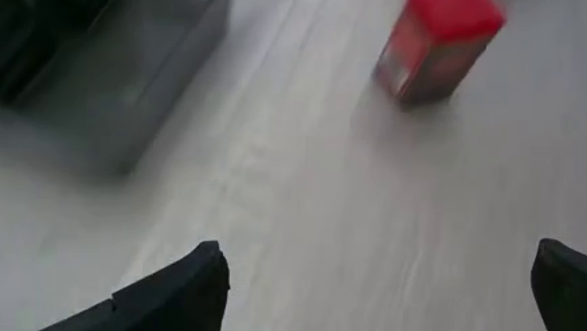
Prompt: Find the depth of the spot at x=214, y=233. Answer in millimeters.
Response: 290

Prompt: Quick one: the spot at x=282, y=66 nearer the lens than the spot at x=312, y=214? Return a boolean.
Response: False

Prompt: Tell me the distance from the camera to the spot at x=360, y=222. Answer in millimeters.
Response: 307

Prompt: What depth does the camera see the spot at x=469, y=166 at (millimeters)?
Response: 342

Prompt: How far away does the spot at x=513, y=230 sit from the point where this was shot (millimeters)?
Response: 321

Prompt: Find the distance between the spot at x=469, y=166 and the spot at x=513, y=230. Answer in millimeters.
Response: 62

